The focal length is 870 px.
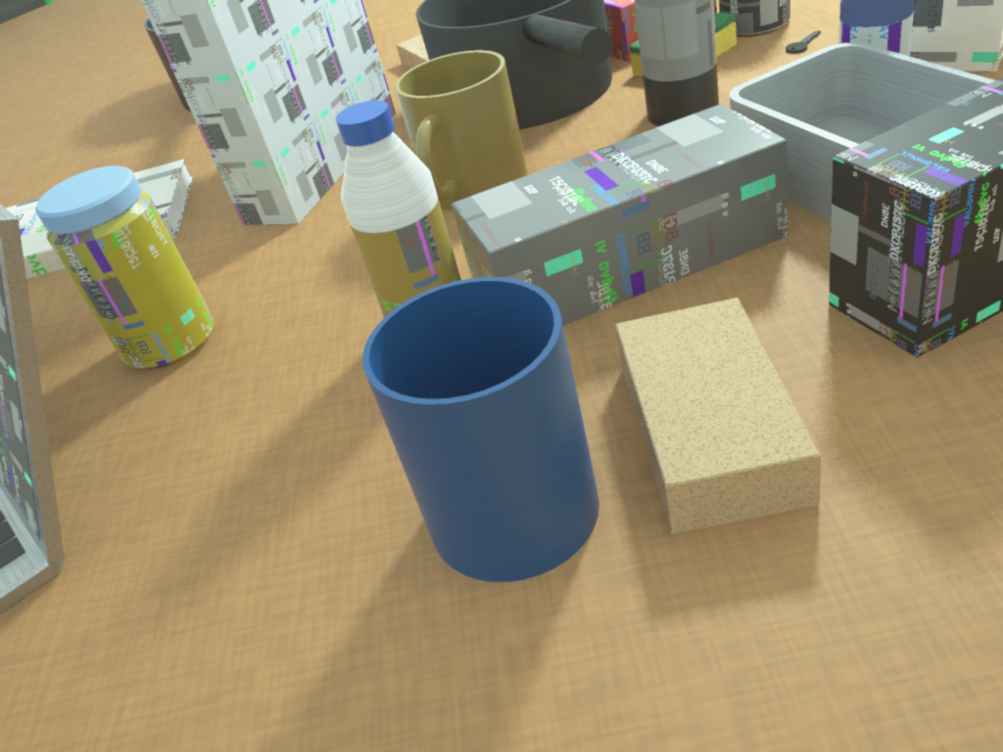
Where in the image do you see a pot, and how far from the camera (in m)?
(530, 64), 0.743 m

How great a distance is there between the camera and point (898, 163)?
0.426m

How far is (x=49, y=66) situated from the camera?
4.340ft

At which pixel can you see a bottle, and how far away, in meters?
[392, 209], 0.487 meters

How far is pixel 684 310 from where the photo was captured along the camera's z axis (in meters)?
0.473

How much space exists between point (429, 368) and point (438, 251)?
0.125 m

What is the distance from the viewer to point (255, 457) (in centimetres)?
50.7

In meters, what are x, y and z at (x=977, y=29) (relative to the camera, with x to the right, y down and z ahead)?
(0.362, -0.264, 0.664)

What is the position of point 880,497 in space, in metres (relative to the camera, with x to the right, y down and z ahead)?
(0.170, 0.055, 0.393)

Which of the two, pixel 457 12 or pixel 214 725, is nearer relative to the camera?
pixel 214 725

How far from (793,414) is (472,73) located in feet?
1.395

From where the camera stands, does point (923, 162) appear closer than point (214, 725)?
No

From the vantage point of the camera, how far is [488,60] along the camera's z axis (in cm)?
67.9

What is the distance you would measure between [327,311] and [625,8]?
0.436 metres

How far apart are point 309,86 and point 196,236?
161 mm

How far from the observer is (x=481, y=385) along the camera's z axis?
0.432 meters

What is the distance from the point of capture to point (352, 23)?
79.0 centimetres

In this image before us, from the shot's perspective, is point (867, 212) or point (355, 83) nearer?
point (867, 212)

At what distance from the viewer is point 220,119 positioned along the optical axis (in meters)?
0.682
